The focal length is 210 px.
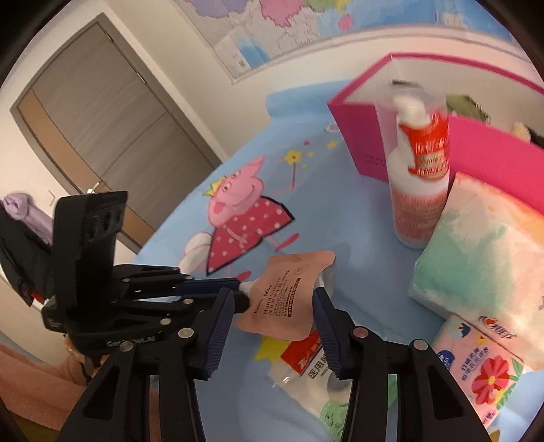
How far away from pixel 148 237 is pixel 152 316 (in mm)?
1442

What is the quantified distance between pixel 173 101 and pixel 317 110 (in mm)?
1152

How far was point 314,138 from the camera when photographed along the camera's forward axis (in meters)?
0.319

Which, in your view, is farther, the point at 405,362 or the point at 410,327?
the point at 410,327

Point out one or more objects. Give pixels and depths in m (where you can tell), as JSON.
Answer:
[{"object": "white pump bottle", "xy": [418, 184], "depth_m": 0.097}, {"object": "pouch", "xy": [289, 292], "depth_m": 0.131}, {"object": "green-white tissue pack", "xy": [483, 258]}, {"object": "door", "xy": [102, 119]}, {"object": "flowered tissue pack", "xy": [483, 374]}]

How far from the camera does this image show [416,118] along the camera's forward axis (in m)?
0.069

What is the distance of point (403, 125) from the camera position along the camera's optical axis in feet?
0.250

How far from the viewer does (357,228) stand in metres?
0.183

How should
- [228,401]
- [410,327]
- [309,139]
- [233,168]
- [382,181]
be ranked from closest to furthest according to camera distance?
[410,327]
[228,401]
[382,181]
[309,139]
[233,168]

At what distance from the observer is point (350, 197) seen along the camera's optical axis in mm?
211

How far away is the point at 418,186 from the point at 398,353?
9.0 centimetres

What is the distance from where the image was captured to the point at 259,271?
211mm

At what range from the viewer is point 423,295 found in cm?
10.2

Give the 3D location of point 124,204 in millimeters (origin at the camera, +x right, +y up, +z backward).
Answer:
(-134, 31, -152)

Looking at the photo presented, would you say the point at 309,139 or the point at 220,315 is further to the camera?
the point at 309,139

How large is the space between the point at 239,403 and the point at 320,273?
5.12 inches

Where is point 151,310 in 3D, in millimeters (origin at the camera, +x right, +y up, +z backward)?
(-82, -48, -118)

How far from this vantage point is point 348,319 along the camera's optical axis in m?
0.086
